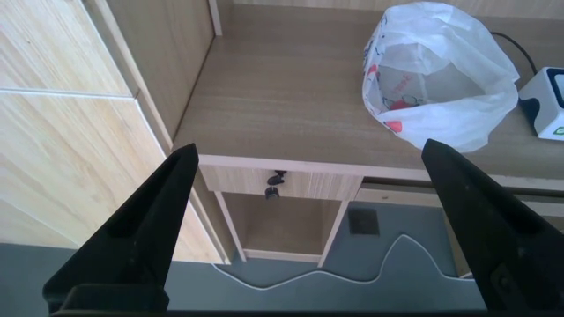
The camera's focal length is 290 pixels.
How much is the width of the bag? A rough figure will do.
about 250 mm
what is distance of the keyed drawer to the camera
A rough figure will do.
about 498 mm
Estimate the real-world distance between the keyed drawer and the bag. A rough figure will do.
about 383 mm
